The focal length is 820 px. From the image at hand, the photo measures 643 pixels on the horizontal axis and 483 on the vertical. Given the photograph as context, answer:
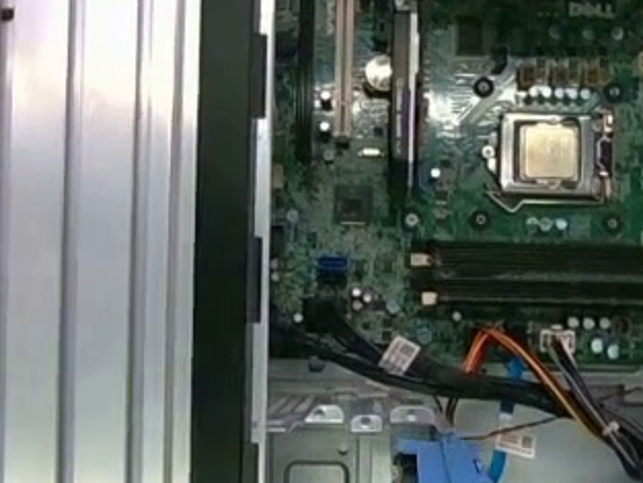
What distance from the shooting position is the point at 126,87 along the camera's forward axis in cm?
49.8

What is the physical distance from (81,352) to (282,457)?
0.432ft

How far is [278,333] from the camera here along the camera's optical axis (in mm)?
429

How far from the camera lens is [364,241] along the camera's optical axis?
1.506ft

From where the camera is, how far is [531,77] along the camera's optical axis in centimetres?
45.8

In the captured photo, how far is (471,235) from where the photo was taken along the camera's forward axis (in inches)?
17.96

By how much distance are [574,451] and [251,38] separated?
300mm

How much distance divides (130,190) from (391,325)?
17.2cm

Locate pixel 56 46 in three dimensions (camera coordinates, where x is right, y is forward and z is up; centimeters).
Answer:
(-15.3, 50.4, 11.2)

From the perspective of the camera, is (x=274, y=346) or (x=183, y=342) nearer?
(x=274, y=346)

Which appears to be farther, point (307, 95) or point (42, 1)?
point (42, 1)

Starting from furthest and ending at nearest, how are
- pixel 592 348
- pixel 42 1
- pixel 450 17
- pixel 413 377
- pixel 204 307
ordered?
pixel 42 1 > pixel 450 17 > pixel 592 348 > pixel 413 377 > pixel 204 307

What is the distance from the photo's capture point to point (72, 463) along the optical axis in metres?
0.477

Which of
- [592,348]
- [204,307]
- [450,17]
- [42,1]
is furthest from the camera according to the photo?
[42,1]

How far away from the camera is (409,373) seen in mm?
386

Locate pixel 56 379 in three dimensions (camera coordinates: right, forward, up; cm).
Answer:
(-15.3, 48.3, -8.1)

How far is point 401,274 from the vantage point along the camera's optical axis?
456 mm

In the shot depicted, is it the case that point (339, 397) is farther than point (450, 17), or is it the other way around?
point (450, 17)

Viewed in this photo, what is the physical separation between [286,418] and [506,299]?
172 mm

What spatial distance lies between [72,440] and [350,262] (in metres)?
0.192

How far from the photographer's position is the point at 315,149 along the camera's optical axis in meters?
0.466

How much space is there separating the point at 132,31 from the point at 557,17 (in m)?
0.247

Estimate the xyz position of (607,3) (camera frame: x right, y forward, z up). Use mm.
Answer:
(164, 465, 136)
